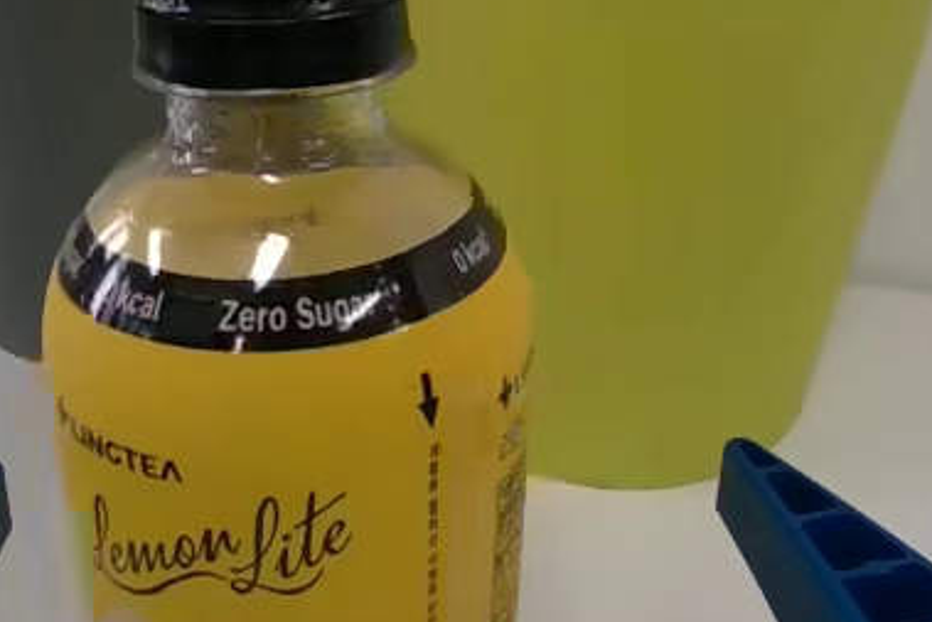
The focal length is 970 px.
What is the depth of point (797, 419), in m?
0.342
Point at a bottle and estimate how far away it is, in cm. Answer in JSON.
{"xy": [288, 389], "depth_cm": 9.7}
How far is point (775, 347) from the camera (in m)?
0.299
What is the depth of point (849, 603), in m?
0.104
